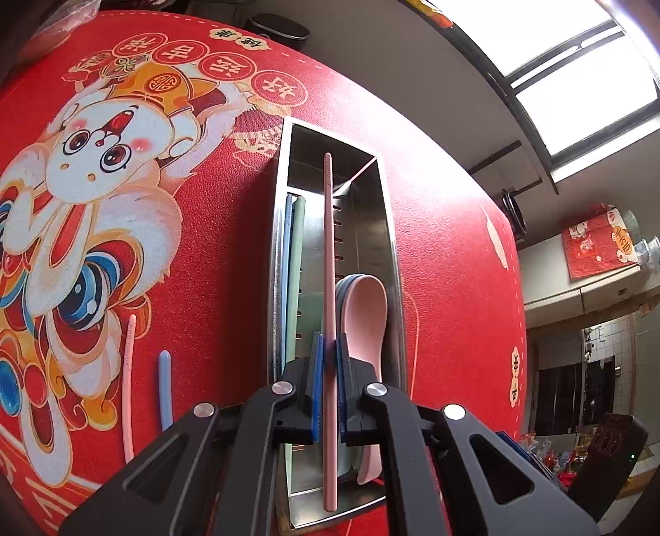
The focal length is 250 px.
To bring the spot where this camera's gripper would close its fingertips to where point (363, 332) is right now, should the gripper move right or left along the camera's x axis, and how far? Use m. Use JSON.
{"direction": "right", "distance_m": 0.023}

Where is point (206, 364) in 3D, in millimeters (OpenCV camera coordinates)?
(-71, 53, 131)

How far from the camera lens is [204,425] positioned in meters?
0.06

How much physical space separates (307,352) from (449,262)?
221mm

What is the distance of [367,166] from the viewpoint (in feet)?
0.71

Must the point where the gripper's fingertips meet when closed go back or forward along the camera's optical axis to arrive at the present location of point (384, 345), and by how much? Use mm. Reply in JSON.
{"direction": "forward", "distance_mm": 37}

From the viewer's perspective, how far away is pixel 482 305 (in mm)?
319

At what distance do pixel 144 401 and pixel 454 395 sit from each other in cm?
28.6

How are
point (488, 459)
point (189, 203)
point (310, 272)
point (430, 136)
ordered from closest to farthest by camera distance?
point (488, 459)
point (189, 203)
point (310, 272)
point (430, 136)

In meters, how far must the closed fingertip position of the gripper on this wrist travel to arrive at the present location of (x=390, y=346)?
0.06

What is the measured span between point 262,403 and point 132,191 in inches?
6.34

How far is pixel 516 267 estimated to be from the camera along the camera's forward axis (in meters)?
0.47

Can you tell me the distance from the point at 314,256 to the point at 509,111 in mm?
1277

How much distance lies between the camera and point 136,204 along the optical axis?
13.0cm

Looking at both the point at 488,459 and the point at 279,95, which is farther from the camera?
the point at 279,95

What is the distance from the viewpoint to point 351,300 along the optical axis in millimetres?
153

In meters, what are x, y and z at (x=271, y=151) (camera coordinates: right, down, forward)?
(-0.049, -0.107, 0.199)

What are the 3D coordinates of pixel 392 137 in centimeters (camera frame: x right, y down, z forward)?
(9.1, -19.4, 31.6)

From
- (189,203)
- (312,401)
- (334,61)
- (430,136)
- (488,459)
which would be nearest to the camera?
(488,459)

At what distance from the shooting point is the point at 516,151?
37.17 inches

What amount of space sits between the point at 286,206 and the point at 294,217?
0.01 metres

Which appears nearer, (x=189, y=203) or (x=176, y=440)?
(x=176, y=440)

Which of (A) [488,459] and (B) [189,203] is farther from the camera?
(B) [189,203]

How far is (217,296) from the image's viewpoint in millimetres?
147

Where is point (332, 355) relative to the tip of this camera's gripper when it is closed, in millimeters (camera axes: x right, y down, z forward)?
(2, 3, -16)

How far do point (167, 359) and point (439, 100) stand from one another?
4.097ft

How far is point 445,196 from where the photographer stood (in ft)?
1.14
